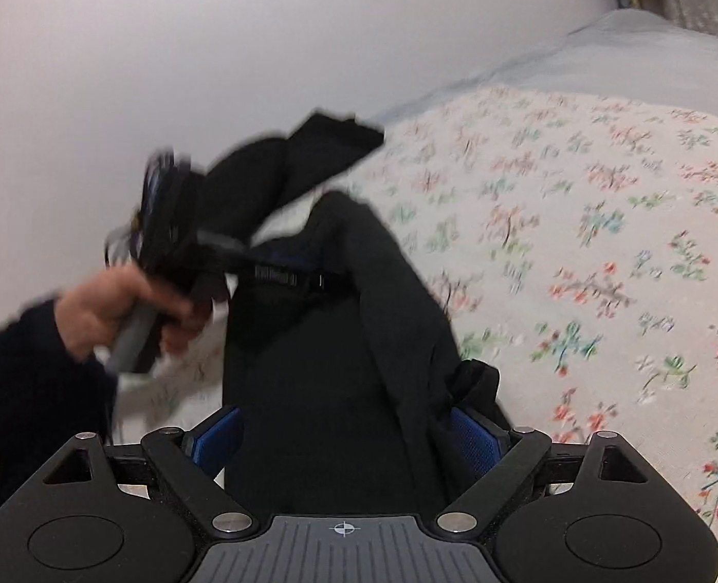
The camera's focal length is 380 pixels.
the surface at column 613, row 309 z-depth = 19.5 centimetres
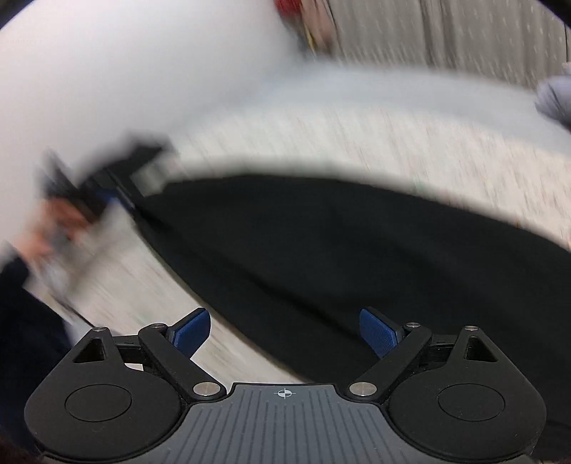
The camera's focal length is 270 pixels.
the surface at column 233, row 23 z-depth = 143.1 centimetres
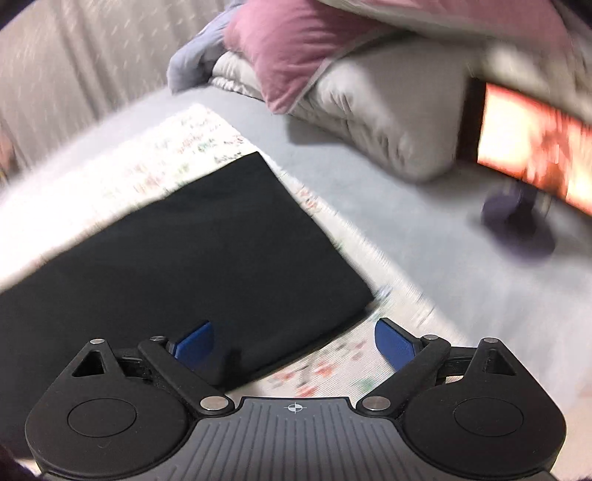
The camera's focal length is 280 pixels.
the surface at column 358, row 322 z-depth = 14.7 centimetres
